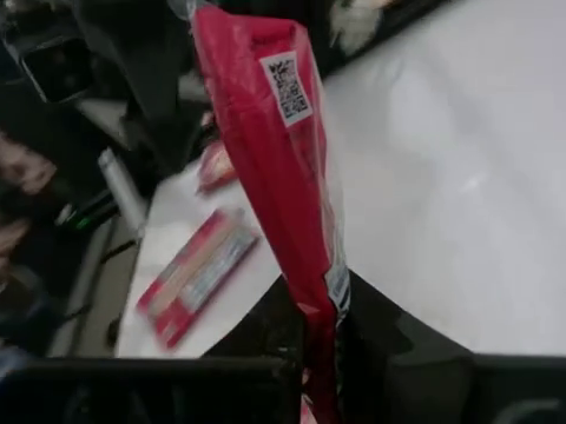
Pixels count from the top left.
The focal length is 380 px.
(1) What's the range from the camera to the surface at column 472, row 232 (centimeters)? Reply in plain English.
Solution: Maybe 29.4 cm.
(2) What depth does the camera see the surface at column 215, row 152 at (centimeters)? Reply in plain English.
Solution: Around 59.4 cm.
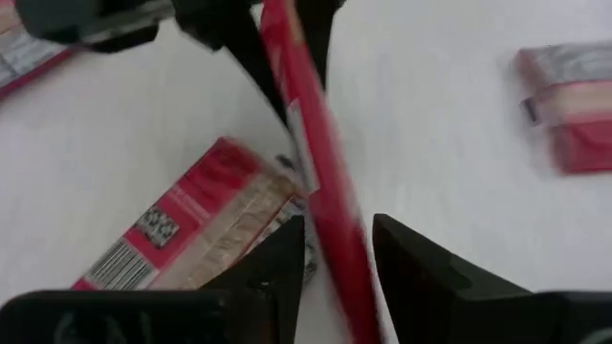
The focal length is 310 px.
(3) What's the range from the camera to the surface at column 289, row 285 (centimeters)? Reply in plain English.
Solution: Maybe 7.1 cm.
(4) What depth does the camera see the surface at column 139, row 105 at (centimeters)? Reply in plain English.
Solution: Around 22.2 cm.
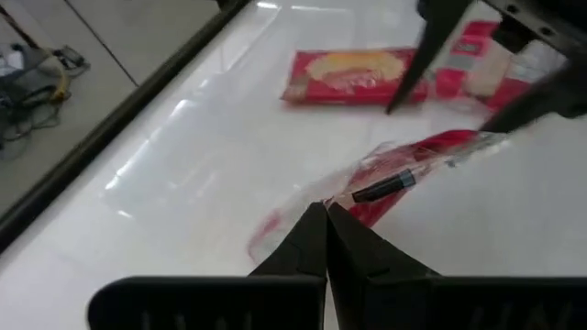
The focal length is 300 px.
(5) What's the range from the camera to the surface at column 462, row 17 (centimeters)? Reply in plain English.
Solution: Maybe 14.5 cm.
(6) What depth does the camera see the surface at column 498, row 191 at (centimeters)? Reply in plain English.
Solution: Around 24.6 cm.
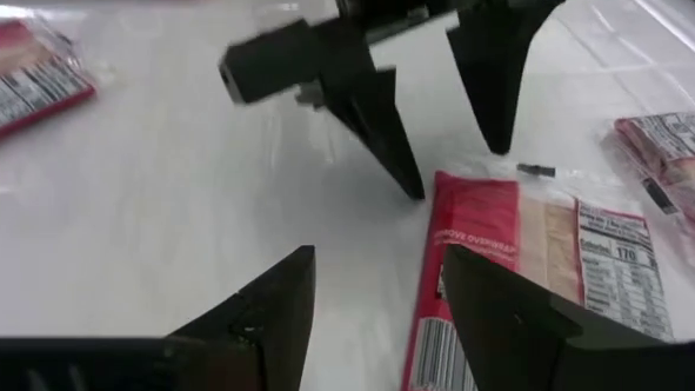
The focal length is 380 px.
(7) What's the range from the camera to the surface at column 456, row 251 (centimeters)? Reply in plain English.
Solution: Maybe 9.9 cm.
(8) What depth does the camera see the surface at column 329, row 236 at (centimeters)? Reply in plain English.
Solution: Around 18.2 cm.
